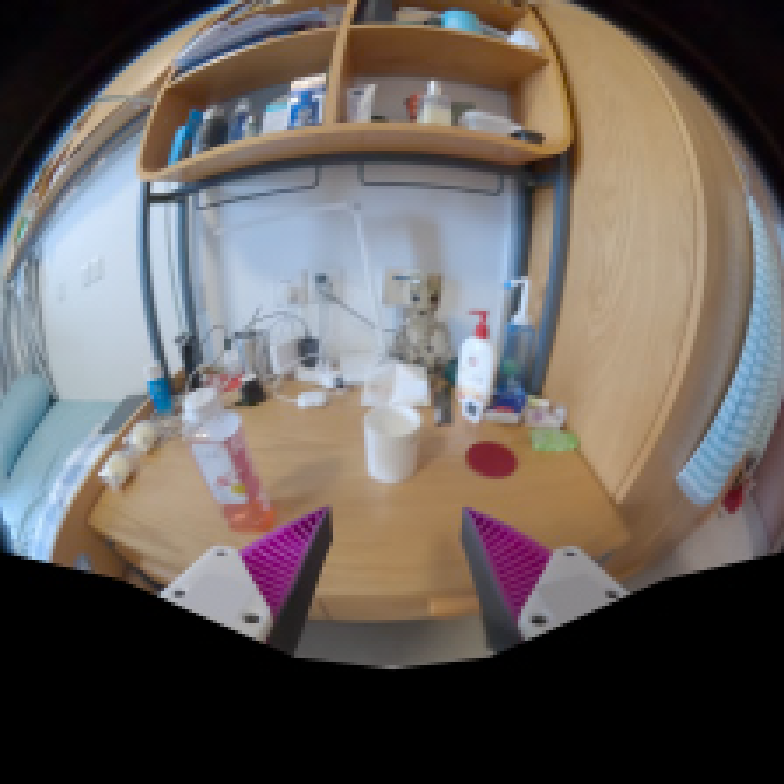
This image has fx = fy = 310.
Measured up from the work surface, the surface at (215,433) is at 16cm.
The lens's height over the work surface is 33cm.
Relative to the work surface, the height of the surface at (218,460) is 13cm.
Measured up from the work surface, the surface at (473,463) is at 0cm.
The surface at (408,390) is 4cm above the work surface.
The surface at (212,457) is 13cm above the work surface.
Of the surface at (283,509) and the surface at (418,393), the surface at (283,509) is lower.
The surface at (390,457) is 5cm above the work surface.
